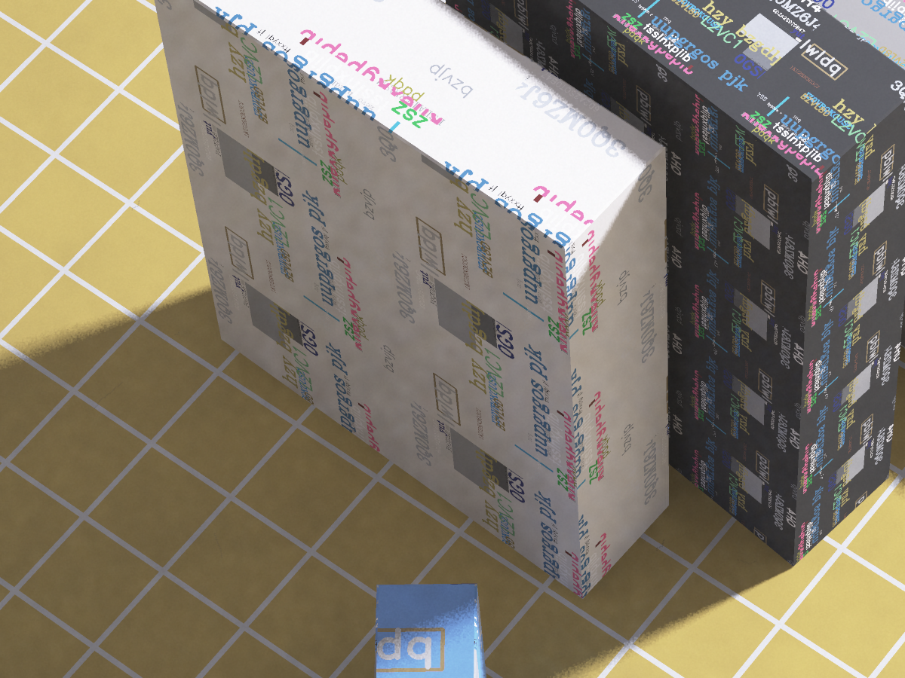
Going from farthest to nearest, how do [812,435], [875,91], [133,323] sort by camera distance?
[133,323], [812,435], [875,91]

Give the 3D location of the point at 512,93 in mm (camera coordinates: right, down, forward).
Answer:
(21, -87, 1351)

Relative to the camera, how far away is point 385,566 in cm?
154.6

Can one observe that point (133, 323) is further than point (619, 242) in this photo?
Yes

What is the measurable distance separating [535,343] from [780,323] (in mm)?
90

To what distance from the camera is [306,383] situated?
5.165 ft

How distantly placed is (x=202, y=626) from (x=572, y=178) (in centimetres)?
30.3

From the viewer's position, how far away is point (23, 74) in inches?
66.36

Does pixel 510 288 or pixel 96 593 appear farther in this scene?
pixel 96 593

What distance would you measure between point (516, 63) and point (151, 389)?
30.5 centimetres

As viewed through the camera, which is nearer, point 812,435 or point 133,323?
point 812,435

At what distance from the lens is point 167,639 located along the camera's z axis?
1534mm

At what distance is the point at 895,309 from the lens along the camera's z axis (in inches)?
56.67

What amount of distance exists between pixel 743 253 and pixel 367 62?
152 millimetres

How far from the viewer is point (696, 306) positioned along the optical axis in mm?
1441

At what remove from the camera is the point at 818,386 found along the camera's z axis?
1430 millimetres

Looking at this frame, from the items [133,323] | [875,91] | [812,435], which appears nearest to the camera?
[875,91]

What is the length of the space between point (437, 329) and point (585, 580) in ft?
0.465

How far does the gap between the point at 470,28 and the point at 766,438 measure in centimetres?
21.5

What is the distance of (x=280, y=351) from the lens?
1.570 m

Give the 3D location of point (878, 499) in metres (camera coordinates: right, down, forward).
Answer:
(0.172, 0.065, 1.551)

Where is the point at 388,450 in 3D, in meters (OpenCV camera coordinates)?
(-0.026, 0.046, 1.565)

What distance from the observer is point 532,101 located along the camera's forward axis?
1.349 m
